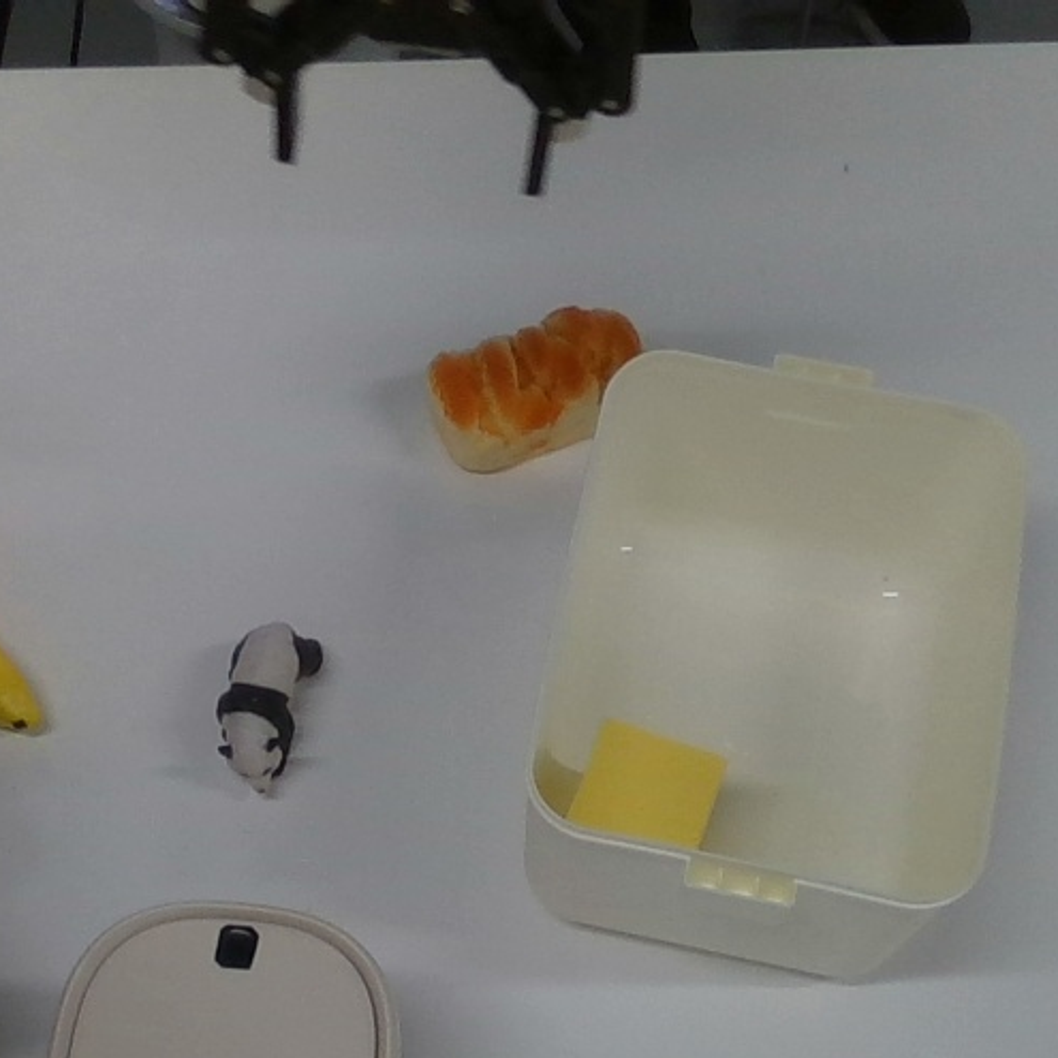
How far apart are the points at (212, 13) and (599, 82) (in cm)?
13.3
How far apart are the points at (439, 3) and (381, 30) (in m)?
0.023
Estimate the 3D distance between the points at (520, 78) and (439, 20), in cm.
3.3
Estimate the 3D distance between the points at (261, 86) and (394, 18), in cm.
6.2
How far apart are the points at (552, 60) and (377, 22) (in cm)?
6.7
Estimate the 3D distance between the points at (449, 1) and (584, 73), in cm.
6.3
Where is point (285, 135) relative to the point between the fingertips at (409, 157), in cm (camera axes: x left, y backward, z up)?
4.5, 1.7, 0.2
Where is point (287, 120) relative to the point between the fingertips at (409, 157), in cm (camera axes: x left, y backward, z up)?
4.4, 2.0, 0.7
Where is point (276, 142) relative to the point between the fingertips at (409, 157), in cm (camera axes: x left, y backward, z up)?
4.8, 1.4, 0.1
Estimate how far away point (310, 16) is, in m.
0.640
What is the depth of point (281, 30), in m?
0.665
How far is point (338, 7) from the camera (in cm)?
62.9
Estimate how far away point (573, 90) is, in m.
0.661
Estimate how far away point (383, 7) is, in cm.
62.4
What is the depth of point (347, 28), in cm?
63.7
